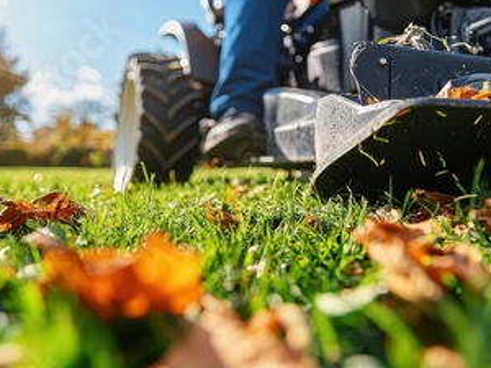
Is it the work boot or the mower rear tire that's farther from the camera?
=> mower rear tire
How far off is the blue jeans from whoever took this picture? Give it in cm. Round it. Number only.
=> 254
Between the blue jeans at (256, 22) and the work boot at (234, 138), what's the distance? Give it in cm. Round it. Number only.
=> 34
